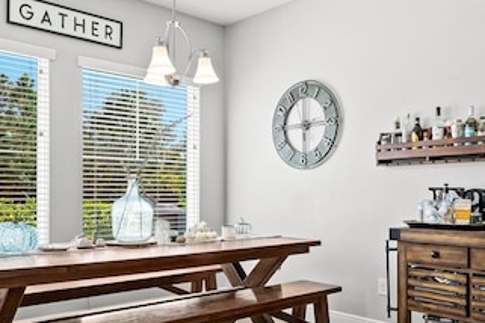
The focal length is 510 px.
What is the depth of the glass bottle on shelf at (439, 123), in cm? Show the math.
Edges: (438, 105), (438, 140)
Real size ~ 23.2 cm
Size in pixels = 140 - 105 = 35 px
Depth = focal length * real size / size in pixels = 510 * 23.2 / 35 = 338.1 cm
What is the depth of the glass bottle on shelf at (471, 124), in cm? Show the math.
Edges: (470, 105), (470, 139)
Real size ~ 21.4 cm
Size in pixels = 139 - 105 = 34 px
Depth = focal length * real size / size in pixels = 510 * 21.4 / 34 = 321.0 cm
